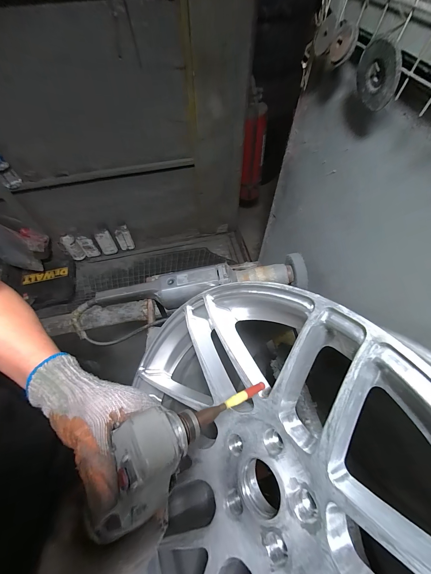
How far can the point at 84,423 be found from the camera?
210mm

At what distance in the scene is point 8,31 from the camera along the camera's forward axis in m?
0.734

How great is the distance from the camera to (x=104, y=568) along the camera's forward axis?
21.4 centimetres

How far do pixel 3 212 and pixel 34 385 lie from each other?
1.302 m

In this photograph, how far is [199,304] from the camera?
36.7 cm

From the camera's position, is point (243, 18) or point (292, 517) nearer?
point (292, 517)

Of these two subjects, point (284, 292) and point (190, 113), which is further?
point (190, 113)

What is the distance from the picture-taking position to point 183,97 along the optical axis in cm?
104.8

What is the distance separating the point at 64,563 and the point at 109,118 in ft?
4.930

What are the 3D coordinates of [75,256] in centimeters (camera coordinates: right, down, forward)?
(-85.7, -18.4, 141.9)

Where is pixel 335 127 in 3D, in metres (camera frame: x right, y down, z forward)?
(0.279, -0.372, 0.540)

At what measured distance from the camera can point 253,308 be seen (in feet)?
1.076

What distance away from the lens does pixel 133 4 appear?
0.777 m

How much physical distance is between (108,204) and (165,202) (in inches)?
12.29

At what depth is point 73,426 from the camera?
211 mm

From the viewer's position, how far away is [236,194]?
1482mm

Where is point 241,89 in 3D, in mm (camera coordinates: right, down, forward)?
(117, -889, 1045)

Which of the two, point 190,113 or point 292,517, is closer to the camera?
point 292,517

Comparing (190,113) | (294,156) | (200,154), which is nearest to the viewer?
(294,156)

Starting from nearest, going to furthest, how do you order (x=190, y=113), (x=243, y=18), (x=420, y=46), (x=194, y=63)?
1. (x=420, y=46)
2. (x=243, y=18)
3. (x=194, y=63)
4. (x=190, y=113)

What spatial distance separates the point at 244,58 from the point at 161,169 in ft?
1.869

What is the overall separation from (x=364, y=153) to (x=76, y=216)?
131.7cm

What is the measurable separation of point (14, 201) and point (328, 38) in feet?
4.430
